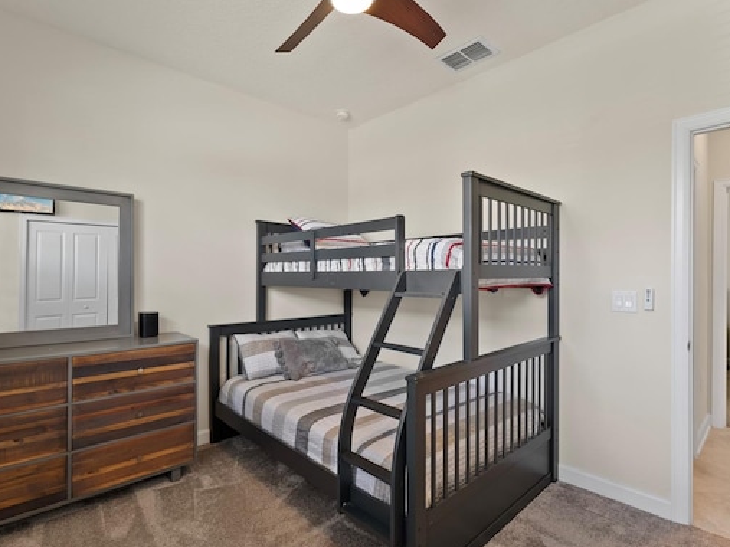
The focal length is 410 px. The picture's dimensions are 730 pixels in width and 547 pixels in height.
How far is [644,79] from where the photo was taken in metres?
2.36

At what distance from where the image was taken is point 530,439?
245 cm

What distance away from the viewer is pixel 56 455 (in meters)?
2.09

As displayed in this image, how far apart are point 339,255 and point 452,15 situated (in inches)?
62.6

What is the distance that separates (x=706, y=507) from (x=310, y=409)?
2271 mm

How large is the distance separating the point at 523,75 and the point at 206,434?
11.4 ft

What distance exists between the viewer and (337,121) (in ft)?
13.1

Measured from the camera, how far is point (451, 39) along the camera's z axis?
8.62 ft

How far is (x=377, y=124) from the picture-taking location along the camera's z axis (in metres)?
3.92

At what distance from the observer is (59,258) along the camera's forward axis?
8.02ft

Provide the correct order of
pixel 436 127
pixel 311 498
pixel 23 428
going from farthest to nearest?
pixel 436 127
pixel 311 498
pixel 23 428

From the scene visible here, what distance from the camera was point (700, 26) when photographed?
2168 mm

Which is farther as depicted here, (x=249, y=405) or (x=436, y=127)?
(x=436, y=127)

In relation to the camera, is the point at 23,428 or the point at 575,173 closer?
the point at 23,428

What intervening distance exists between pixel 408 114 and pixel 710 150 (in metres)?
2.66

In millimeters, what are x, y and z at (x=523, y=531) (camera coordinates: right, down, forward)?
(792, 1299, 2137)

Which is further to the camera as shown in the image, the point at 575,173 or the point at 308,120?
the point at 308,120

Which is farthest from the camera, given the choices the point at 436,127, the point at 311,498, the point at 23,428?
the point at 436,127

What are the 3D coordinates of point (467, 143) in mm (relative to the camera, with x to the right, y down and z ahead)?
(789, -1018, 3192)

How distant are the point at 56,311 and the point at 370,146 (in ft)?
9.54

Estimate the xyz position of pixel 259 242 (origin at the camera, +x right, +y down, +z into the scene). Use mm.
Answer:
(-898, -266, 3429)

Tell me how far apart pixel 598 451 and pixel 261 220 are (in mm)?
2886

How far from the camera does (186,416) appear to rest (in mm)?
2556
